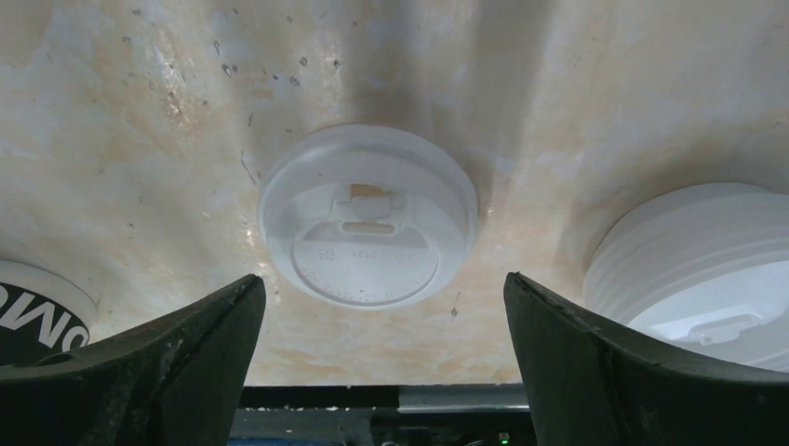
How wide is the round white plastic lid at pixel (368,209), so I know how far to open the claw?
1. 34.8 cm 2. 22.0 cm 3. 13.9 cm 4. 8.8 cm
4
